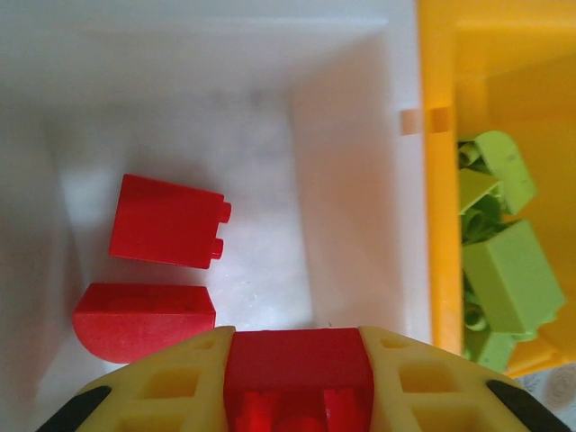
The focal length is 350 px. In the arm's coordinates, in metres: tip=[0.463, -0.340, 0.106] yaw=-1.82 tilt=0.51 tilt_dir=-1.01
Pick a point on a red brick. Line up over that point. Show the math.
Red brick: at (297, 354)
Going straight down, the gripper lands at: (238, 276)
Gap right in the image ≈ -0.007 m (measured in the arm's xy plane; from this camera angle, the point appears right of the landing spot)
Gap up in the image ≈ 0.007 m (measured in the arm's xy plane; from this camera angle, the point appears below the landing spot)
Image right, in the arm's axes = (cos(yaw), sin(yaw)) = (cos(-1.82), sin(-1.82)) = (-0.247, -0.969)
Image up, in the arm's axes = (-sin(yaw), cos(yaw)) = (0.969, -0.247)
Move = gap right · image right + gap up · image up = -0.007 · (-0.247, -0.969) + 0.007 · (0.969, -0.247) = (0.009, 0.005) m
Target = tip + move = (0.463, -0.340) + (0.009, 0.005) = (0.472, -0.335) m
Distance to move = √(0.009² + 0.005²) = 0.010 m
Lined up before moving (within 0.02 m)? 0.010 < 0.02, so yes
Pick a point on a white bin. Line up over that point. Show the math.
White bin: at (346, 226)
Going straight down, the gripper lands at: (238, 276)
Gap right in the image ≈ 0.028 m
Gap up in the image ≈ 0.028 m
Image right, in the arm's axes = (cos(yaw), sin(yaw)) = (cos(-1.82), sin(-1.82)) = (-0.247, -0.969)
Image up, in the arm's axes = (-sin(yaw), cos(yaw)) = (0.969, -0.247)
Move = gap right · image right + gap up · image up = 0.028 · (-0.247, -0.969) + 0.028 · (0.969, -0.247) = (0.020, -0.034) m
Target = tip + move = (0.463, -0.340) + (0.020, -0.034) = (0.483, -0.374) m
Distance to move = √(0.020² + (-0.034)²) = 0.039 m
Lined up before moving (within 0.02 m)? 0.039 ≥ 0.02, so no
